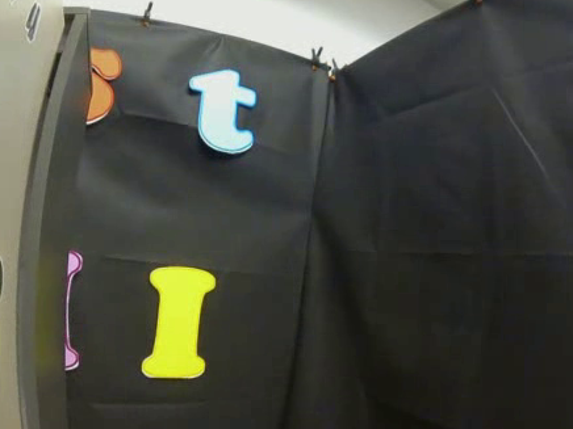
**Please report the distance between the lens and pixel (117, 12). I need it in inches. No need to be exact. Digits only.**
40

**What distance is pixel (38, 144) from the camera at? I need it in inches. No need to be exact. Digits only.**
17

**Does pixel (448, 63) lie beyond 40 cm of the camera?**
yep

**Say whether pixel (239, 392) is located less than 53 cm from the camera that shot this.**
nope

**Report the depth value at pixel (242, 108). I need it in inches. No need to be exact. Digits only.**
47

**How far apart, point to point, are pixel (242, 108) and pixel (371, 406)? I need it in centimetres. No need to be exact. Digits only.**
96

